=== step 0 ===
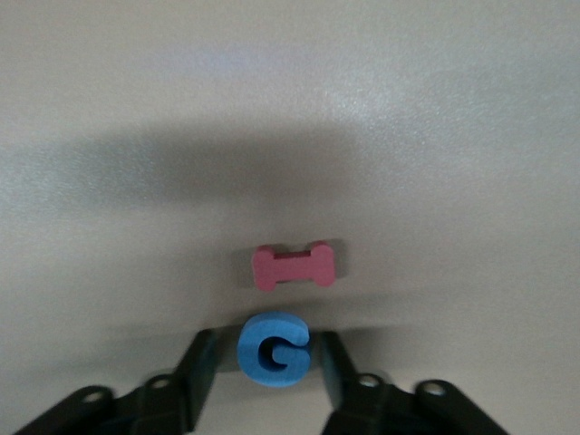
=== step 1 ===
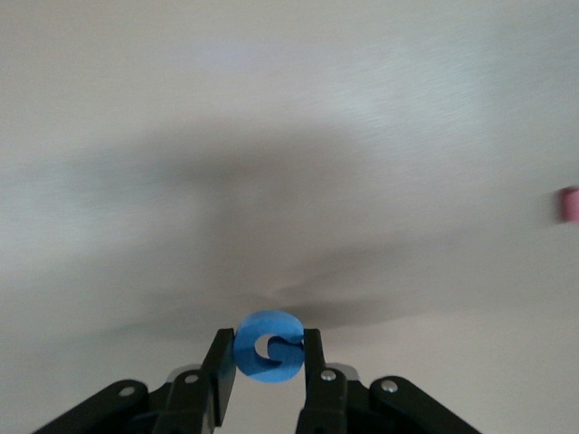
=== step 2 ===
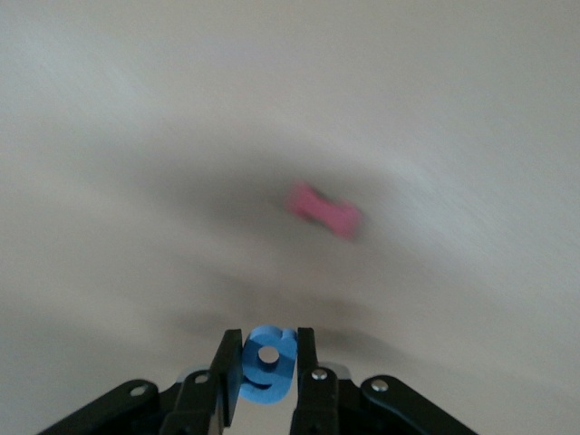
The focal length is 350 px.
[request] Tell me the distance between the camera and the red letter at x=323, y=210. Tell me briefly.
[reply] The camera is 17.3 centimeters from the red letter at x=323, y=210.
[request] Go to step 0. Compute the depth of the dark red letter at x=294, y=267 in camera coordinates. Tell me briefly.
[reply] Roughly 14.0 centimeters.
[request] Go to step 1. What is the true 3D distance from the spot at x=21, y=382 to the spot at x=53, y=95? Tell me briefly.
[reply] Approximately 16.0 centimeters.
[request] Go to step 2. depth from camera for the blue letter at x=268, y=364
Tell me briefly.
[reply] The camera is 15.3 centimeters from the blue letter at x=268, y=364.
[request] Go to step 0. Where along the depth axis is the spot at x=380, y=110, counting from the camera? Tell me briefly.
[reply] Close to 13.4 centimeters.
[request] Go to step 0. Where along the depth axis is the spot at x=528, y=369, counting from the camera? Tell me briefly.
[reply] About 15.3 centimeters.
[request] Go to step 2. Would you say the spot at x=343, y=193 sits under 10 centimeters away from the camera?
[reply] no
